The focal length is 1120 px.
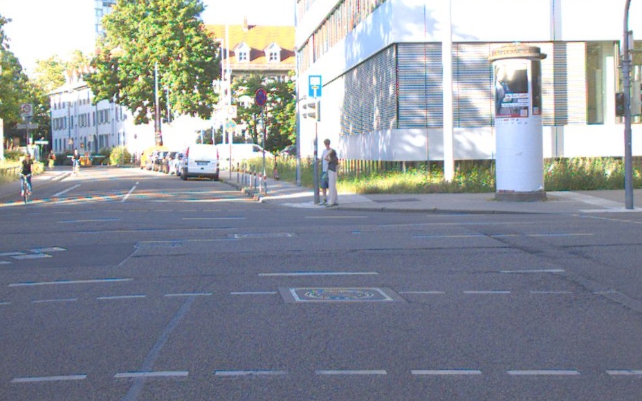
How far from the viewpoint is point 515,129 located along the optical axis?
31.2 metres

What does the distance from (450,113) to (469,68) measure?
4.67 m

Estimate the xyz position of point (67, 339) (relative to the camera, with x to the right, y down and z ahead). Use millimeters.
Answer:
(-2140, 1119, 9513)

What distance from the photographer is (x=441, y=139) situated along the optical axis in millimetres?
42204

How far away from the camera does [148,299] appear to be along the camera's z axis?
1160 cm

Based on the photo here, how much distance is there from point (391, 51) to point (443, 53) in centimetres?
213

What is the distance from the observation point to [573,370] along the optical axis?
8.02m

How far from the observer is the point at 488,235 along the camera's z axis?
62.3ft

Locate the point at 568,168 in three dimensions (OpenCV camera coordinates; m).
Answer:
(7.83, -0.97, 35.24)

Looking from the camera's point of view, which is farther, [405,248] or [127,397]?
[405,248]

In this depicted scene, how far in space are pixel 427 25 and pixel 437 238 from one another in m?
24.5

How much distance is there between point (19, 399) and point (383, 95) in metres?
38.9

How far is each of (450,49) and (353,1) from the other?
58.1 feet

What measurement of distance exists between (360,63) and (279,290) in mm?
41023

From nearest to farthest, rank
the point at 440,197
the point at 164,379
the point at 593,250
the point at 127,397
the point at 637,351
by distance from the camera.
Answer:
the point at 127,397 → the point at 164,379 → the point at 637,351 → the point at 593,250 → the point at 440,197

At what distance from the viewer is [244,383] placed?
7.53 meters

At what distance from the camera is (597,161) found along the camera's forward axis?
35518mm

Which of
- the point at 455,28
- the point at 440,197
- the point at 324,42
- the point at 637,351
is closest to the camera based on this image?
the point at 637,351

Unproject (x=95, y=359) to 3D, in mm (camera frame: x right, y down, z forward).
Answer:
(-1697, 1135, 8483)

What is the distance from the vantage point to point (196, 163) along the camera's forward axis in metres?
58.0

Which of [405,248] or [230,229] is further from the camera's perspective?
[230,229]

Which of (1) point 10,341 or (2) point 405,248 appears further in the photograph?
(2) point 405,248

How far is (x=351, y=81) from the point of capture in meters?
55.6
